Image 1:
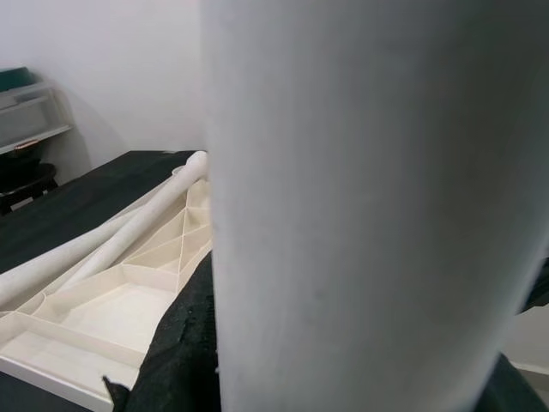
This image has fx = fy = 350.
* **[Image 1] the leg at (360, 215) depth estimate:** 5.0 cm.
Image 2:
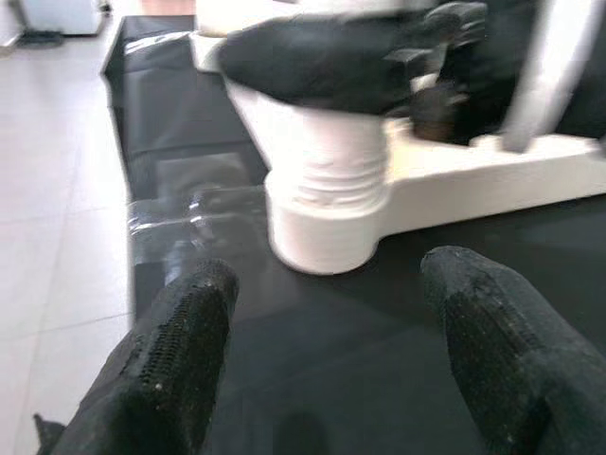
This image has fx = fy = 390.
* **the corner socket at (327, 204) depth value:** 18.2 cm.
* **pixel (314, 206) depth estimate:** 18.4 cm.
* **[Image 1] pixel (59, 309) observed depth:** 43.2 cm.
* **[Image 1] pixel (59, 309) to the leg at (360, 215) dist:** 49.2 cm.
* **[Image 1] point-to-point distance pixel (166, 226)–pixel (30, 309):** 22.2 cm.
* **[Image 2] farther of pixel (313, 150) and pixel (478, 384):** Pixel (313, 150).
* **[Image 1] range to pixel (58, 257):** 47.7 cm.
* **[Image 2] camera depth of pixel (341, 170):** 17.0 cm.
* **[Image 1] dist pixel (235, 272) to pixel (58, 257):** 51.2 cm.
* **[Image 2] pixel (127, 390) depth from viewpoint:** 5.8 cm.
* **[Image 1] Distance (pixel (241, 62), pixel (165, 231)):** 56.0 cm.
